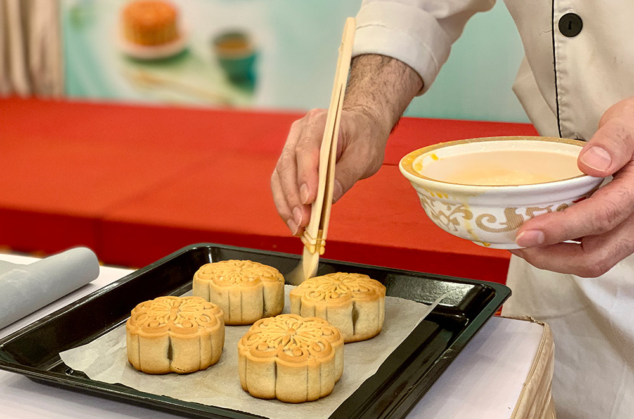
Q1. Is the ceramic bowl at (496, 184) farther from the camera than point (458, 321), or is it the other way around? Reply in plain English.
A1. Point (458, 321), by depth.

Q2. Verify: point (212, 255) has smaller depth from the camera than the mooncake at (291, 358).
A2. no

Q3. how far is it point (212, 255) to the ceramic bowl at (496, 184)
Measure in centimeters. Reply in plain English.
A3. Around 32.4 cm, point to point.

Q4. Range to the pastry brush at (324, 168) (centimeters)? Reply in plain English.
A4. Estimated at 79.1 cm.

Q5. So how far away from us is point (116, 295) in this picture (centimeters)? Reply in plain English.
A5. It's roughly 84.6 cm from the lens.

